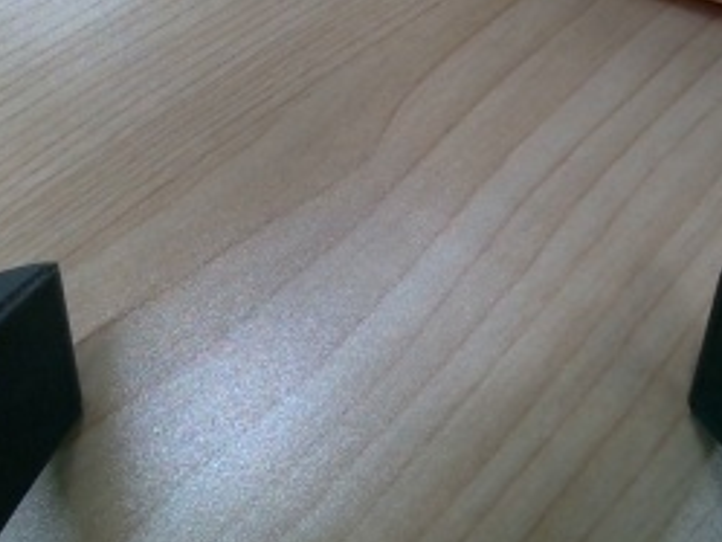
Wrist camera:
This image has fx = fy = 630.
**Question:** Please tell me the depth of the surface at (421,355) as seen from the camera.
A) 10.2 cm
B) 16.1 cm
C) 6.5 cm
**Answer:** A)

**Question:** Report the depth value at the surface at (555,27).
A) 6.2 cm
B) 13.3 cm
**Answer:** B)

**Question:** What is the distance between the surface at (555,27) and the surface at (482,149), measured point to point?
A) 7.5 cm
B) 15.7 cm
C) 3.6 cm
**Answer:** C)

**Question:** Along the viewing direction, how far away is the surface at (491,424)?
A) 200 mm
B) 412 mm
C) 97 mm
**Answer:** C)

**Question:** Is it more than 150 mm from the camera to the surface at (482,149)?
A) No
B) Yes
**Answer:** A)

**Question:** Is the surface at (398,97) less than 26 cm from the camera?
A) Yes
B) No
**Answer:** A)

